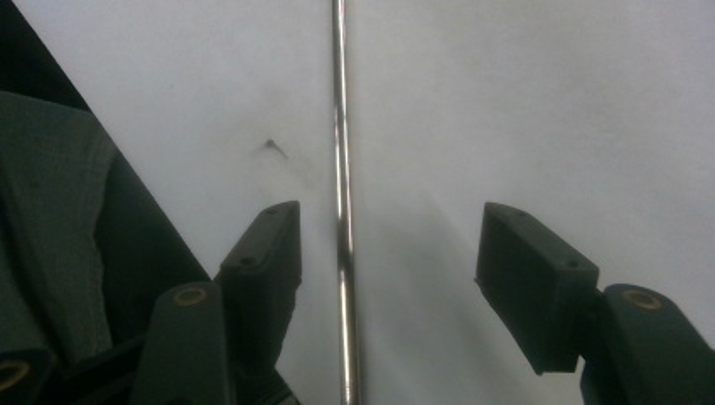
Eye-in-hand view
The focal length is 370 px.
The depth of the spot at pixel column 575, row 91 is 12.7 cm.
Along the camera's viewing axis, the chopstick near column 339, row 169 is 13.0 cm out.
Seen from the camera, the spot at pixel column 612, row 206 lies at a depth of 12.7 cm.
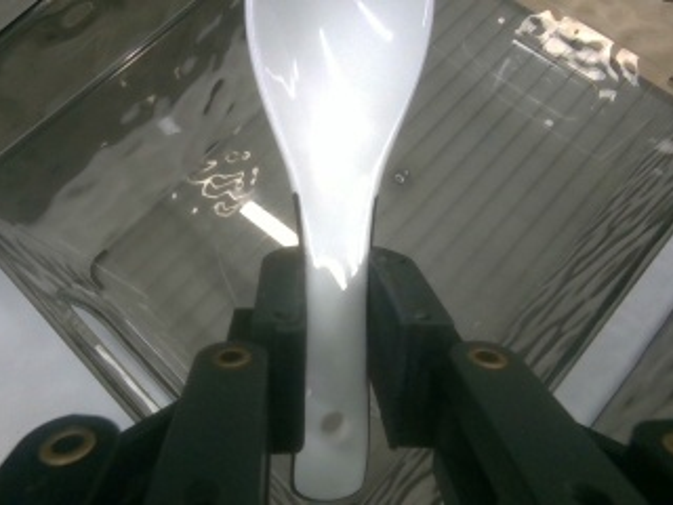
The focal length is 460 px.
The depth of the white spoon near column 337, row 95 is 8.5 cm.
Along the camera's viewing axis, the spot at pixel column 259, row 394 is 6.0 cm out.
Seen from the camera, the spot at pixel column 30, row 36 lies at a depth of 14.4 cm.
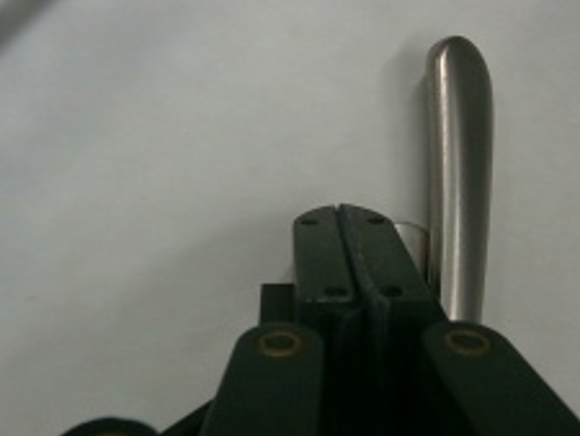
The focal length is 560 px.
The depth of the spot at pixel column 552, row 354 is 11.6 cm.
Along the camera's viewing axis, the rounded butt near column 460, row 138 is 10.1 cm out.
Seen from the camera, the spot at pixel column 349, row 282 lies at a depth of 7.6 cm.
